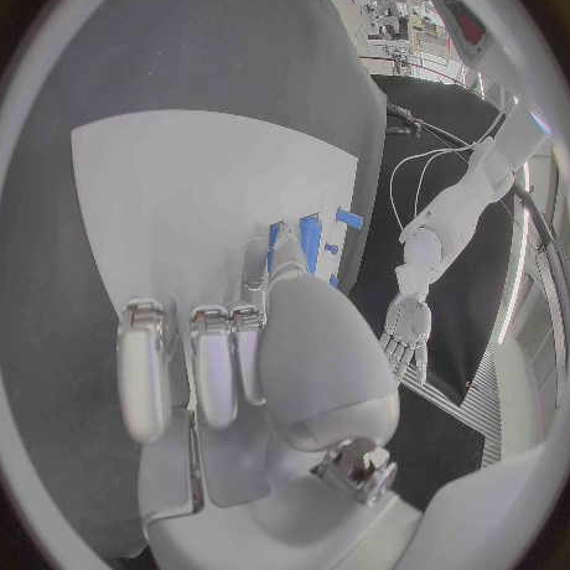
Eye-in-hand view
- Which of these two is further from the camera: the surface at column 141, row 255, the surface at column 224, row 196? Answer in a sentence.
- Between the surface at column 141, row 255 and the surface at column 224, row 196, the more distant from the lens is the surface at column 224, row 196.
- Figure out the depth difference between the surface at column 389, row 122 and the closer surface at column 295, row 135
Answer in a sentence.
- From the viewpoint, the surface at column 389, row 122 is farther than the surface at column 295, row 135 by approximately 0.402 metres.
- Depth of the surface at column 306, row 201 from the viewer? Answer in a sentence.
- Seen from the camera, the surface at column 306, row 201 lies at a depth of 0.182 metres.
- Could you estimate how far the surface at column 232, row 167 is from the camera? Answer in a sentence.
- The estimated depth of the surface at column 232, row 167 from the camera is 0.099 metres.
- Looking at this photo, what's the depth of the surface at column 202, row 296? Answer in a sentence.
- Along the camera's viewing axis, the surface at column 202, row 296 is 0.111 metres out.
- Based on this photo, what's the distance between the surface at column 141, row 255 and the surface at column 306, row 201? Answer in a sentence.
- The surface at column 141, row 255 and the surface at column 306, row 201 are 0.165 metres apart.
